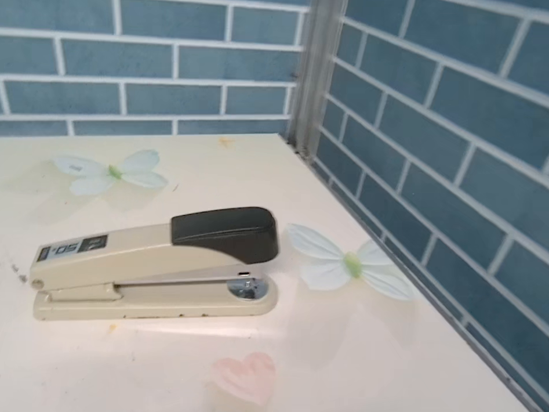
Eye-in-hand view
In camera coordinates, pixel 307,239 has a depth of 335 mm.
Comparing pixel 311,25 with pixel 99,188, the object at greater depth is pixel 311,25.
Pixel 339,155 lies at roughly 512 mm from the camera.
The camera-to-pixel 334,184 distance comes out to 526 mm.
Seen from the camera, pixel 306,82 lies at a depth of 531 mm.
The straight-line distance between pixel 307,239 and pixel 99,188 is 194 mm.
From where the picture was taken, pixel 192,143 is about 457 mm away.
